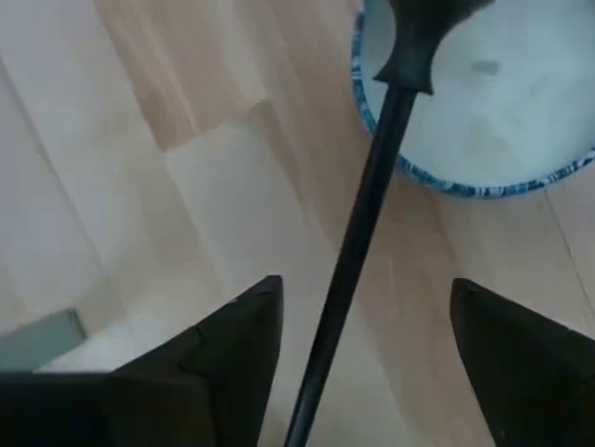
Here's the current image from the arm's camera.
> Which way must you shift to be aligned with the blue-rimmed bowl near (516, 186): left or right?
Right.
